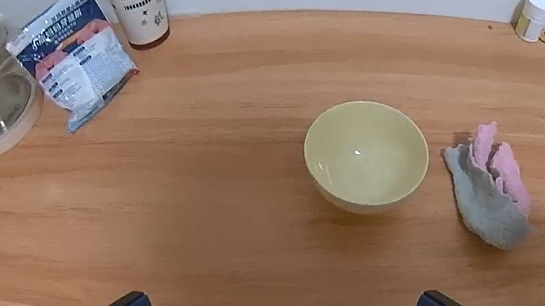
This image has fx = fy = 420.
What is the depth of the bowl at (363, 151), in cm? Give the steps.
Physical size ≈ 11.0 cm
Opposite edges: (338, 104), (395, 204)
Size in the image = √((395 - 338)² + (204 - 104)²) = 115 px
Distance = focal length × physical size / size in the image = 420 × 11.0 / 115 = 40.2 cm
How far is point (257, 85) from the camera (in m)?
0.51
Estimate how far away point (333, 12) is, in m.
0.57
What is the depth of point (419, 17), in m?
0.56
